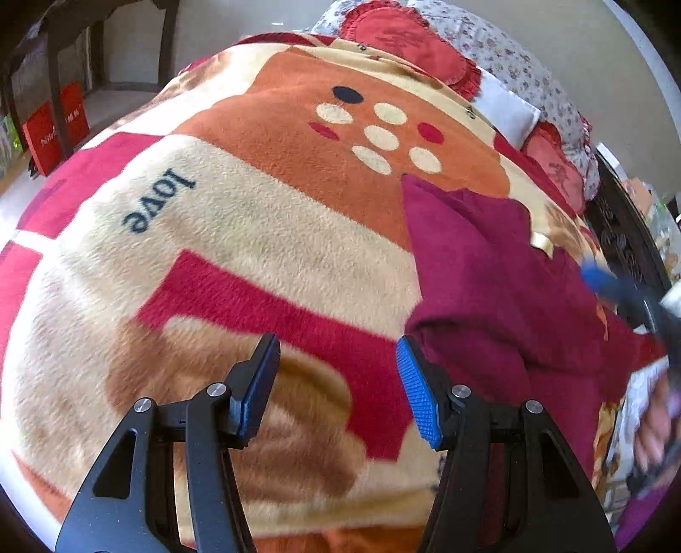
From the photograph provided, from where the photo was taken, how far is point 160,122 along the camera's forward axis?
0.17 m

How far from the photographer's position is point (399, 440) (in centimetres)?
13.7

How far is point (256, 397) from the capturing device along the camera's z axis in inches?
3.12

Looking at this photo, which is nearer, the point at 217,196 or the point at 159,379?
the point at 159,379

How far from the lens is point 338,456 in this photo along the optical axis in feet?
0.40

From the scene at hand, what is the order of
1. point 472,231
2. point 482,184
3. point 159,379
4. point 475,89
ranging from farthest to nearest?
point 475,89, point 482,184, point 472,231, point 159,379

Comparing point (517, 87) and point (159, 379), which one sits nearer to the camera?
point (159, 379)

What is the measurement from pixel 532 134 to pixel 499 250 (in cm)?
87.2

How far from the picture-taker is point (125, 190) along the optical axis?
0.12 metres

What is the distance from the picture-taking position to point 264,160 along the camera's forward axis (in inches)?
7.04

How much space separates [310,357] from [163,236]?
0.11 meters

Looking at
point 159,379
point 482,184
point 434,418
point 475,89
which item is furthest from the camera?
point 475,89

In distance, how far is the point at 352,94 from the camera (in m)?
0.24

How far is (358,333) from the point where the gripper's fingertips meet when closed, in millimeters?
33

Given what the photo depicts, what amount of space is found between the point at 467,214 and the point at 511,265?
63 mm

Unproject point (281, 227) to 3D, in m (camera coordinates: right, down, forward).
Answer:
(-0.036, -0.033, 0.167)

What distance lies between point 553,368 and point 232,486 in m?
0.28

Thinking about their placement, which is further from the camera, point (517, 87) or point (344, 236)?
point (517, 87)

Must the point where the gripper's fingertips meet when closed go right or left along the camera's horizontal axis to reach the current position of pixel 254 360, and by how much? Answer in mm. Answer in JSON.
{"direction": "left", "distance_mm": 31}

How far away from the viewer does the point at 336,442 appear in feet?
0.41

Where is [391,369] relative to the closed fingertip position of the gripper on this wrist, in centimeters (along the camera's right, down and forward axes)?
(3.5, 2.3, 2.6)

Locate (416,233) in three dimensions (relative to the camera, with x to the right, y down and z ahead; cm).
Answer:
(6.0, -3.4, 19.0)

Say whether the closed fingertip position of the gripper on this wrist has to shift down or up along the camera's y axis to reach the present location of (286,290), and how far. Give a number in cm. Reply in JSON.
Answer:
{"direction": "up", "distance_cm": 2.8}

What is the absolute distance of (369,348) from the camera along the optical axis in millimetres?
158

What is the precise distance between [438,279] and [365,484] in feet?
0.45

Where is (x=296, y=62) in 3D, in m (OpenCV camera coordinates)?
(-0.052, -0.275, 0.247)

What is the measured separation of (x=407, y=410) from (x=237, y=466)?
0.11 m
